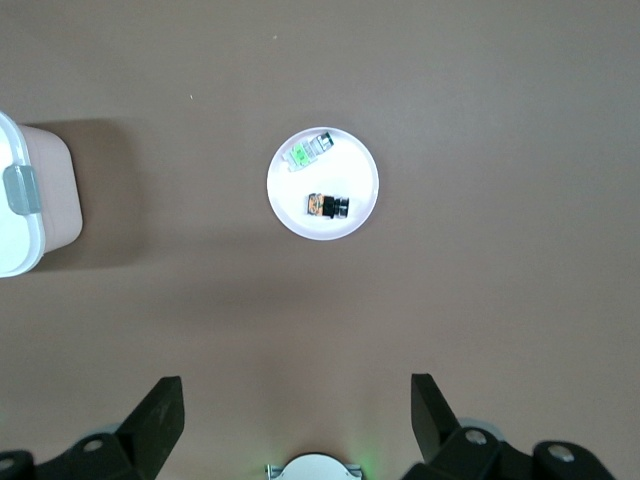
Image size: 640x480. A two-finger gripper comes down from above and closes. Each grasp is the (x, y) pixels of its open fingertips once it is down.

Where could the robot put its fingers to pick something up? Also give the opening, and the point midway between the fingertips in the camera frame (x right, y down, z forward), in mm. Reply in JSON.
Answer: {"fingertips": [[311, 187], [319, 223]], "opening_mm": 62, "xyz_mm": [-11, -61, 660]}

